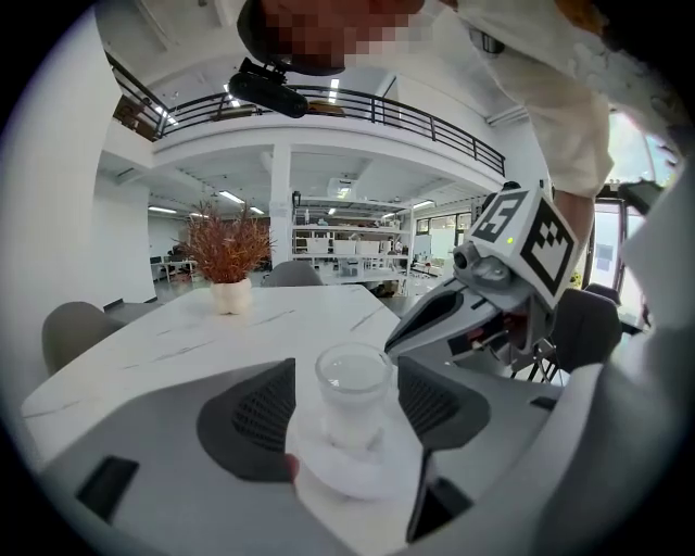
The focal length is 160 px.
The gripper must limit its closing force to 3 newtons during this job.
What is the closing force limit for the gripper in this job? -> The closing force limit is 3 newtons.
Which is the far one, the desk near (217, 326) or the spot at (308, 189)? -> the spot at (308, 189)
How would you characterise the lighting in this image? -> The scene is brightly lit, although the corners of the image are dark because of the round fisheye view.
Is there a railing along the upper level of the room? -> Yes, a dark railing runs along the upper level.
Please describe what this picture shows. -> A fisheye view shows a gripper around a clear glass at a white marbled table, with a second gripper bearing black-and-white markers, a person leaning in, and a bright room with shelves and an upper balcony behind.
